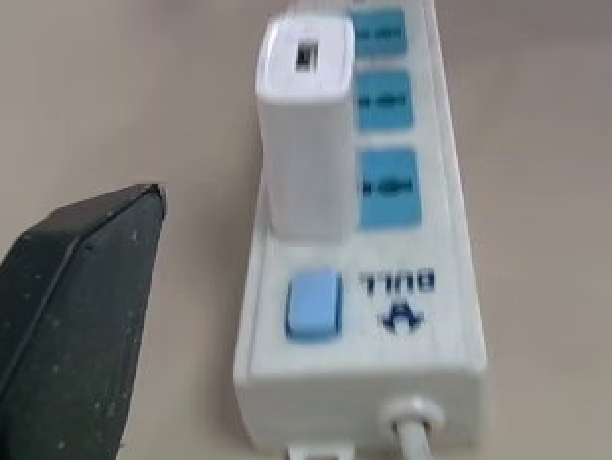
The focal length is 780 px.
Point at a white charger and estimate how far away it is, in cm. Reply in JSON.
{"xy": [305, 123], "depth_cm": 18.2}
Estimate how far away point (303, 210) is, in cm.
19.7
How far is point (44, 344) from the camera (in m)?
0.067
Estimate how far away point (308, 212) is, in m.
0.198
